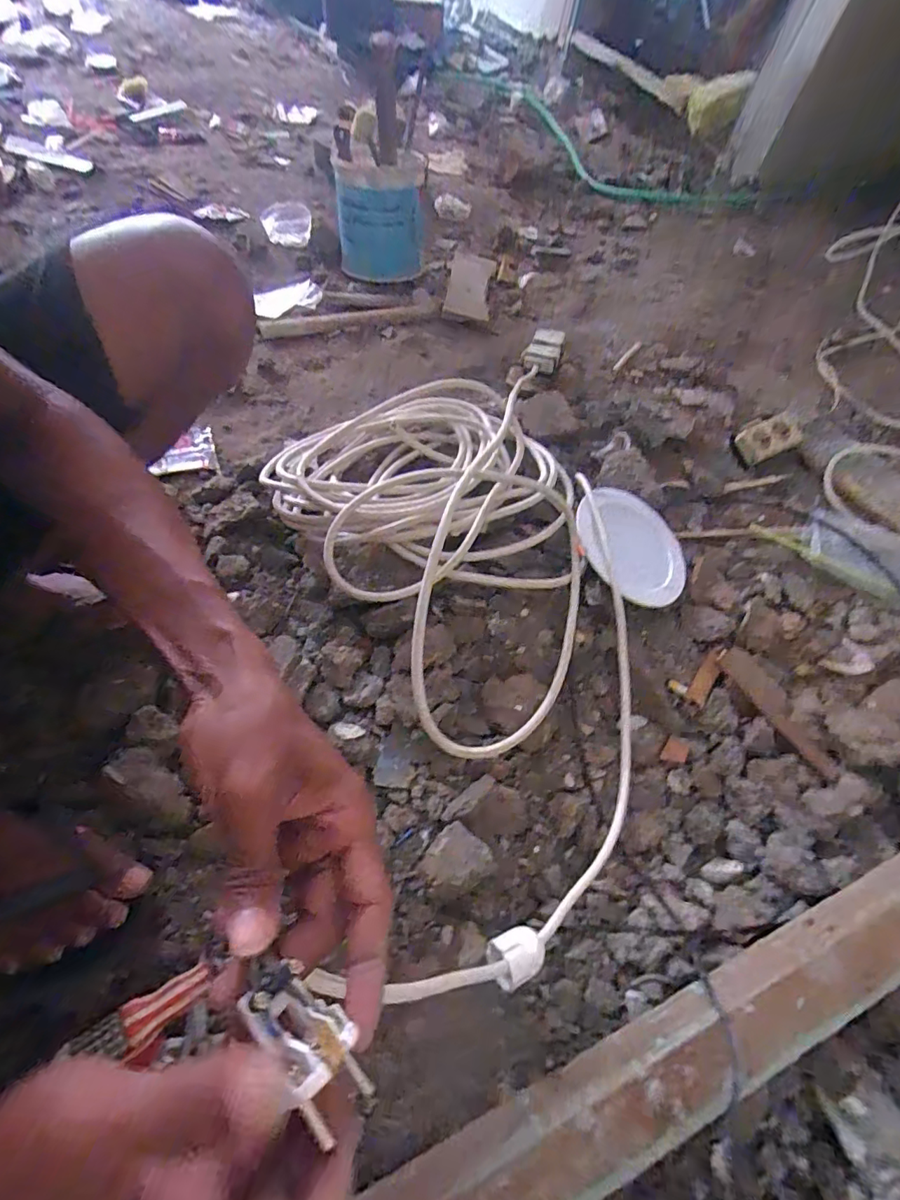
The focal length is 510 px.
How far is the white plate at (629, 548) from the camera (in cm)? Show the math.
Edges: (582, 499), (680, 597)
Physical size ≈ 19.1 cm
Size in pixels = √((680 - 582)² + (597 - 499)²) = 139 px
Depth = focal length · physical size / size in pixels = 510 · 19.1 / 139 = 70.1 cm
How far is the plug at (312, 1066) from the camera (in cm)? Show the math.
Edges: (242, 994), (334, 1147)
Physical size ≈ 6.4 cm
Size in pixels = √((334 - 242)² + (1147 - 994)²) = 179 px
Depth = focal length · physical size / size in pixels = 510 · 6.4 / 179 = 18.2 cm
